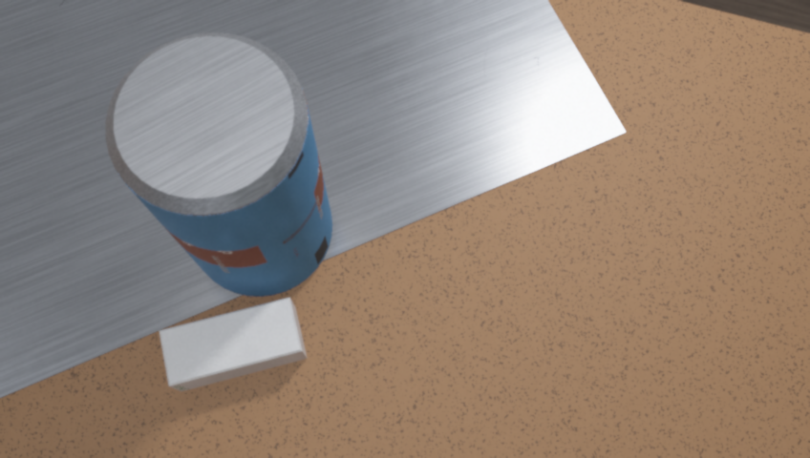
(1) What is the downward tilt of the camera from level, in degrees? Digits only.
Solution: 72
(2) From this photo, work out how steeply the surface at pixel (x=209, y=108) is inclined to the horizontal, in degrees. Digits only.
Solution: 0
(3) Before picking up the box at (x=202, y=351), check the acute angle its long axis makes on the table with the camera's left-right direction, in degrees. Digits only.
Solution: 15
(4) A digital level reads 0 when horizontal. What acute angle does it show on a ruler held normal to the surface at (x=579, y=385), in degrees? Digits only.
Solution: 90
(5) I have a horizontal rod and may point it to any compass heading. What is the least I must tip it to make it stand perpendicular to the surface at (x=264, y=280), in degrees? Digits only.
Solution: 0
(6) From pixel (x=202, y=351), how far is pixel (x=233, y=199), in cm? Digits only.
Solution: 11
